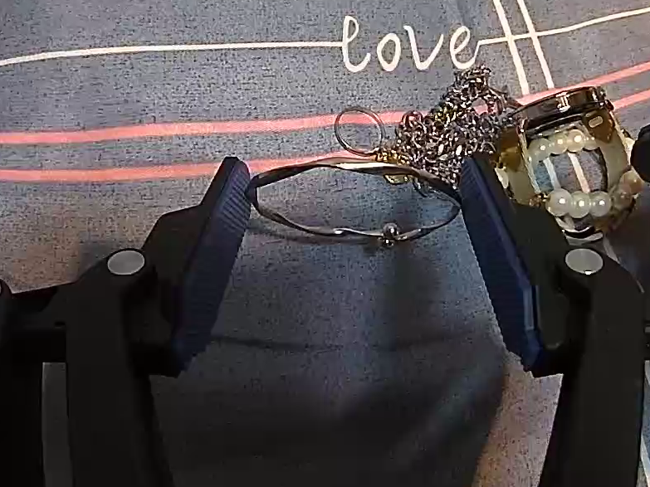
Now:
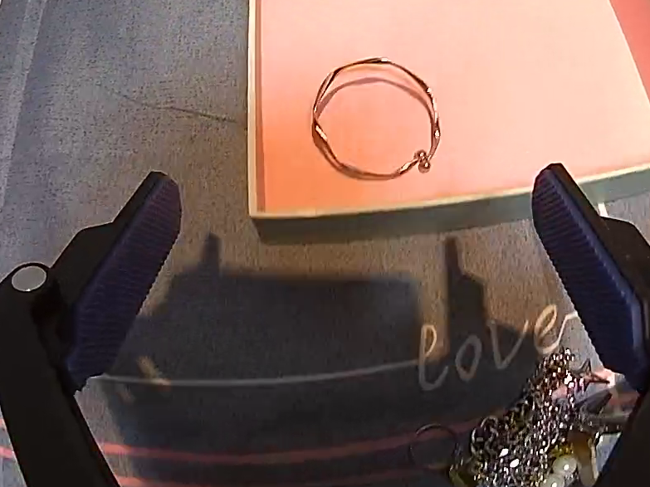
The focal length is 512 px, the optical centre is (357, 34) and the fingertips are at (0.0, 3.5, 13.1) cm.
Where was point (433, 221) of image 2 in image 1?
out of view
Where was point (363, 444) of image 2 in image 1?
[290, 120]
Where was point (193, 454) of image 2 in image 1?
[123, 127]
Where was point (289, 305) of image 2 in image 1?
out of view
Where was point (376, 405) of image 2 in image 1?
[302, 81]
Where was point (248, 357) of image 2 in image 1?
[184, 30]
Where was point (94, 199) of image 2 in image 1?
out of view
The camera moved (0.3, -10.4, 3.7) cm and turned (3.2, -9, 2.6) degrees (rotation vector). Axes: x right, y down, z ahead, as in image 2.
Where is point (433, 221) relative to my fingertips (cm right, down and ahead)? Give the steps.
Same point in image 1: out of view, so can't triangulate
Depth ≈ 17.2 cm
Right of the camera ≈ 2.7 cm
Down from the camera ≈ 6.7 cm
From the fingertips = (right, down, depth) − fingertips = (2.7, 6.7, 17.2) − (0.0, 3.5, 13.1) = (2.7, 3.2, 4.1) cm
Between the fingers? no
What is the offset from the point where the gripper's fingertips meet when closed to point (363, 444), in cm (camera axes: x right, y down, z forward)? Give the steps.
Same point in image 1: (290, 120)
Lens distortion: too large to triangulate
Depth ≈ 13.6 cm
Right of the camera ≈ 0.2 cm
Down from the camera ≈ 14.3 cm
From the fingertips = (right, down, depth) − fingertips = (0.2, 14.3, 13.6) − (0.0, 3.5, 13.1) = (0.2, 10.8, 0.5) cm
Between the fingers? no
